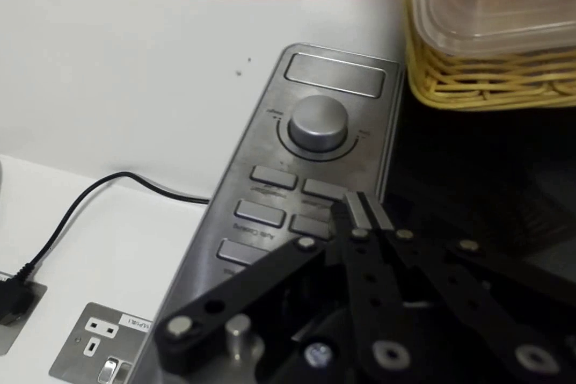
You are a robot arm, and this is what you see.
Question: how wide the raised dial is?
(A) 0.6 inches (B) 2.4 inches (C) 1.2 inches (D) 0.3 inches
Answer: (C) 1.2 inches

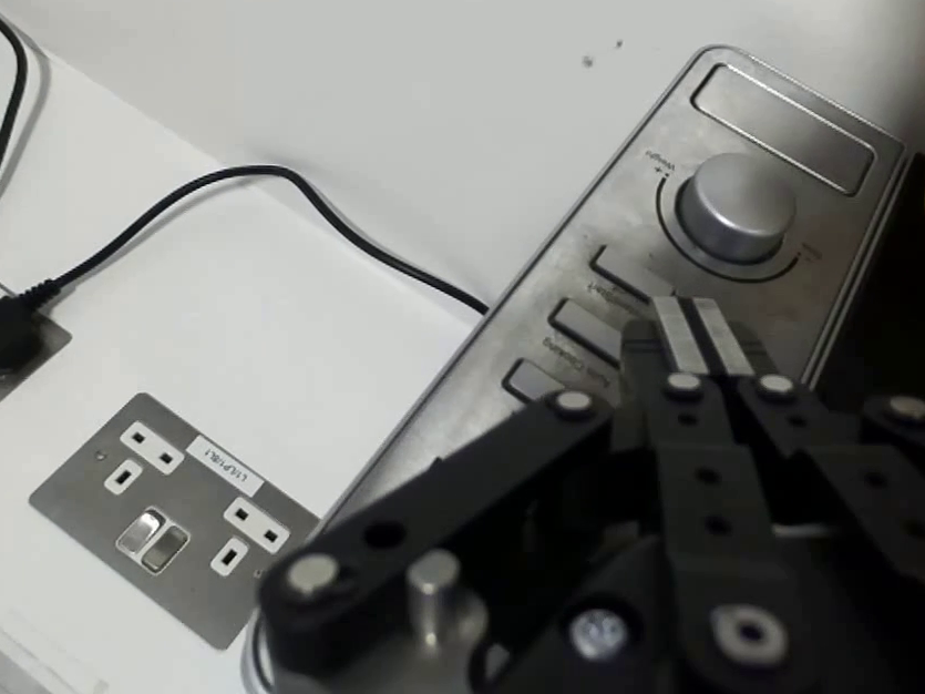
Question: how wide the knob is?
(A) 2.4 inches (B) 1.2 inches (C) 4.6 inches
Answer: (B) 1.2 inches

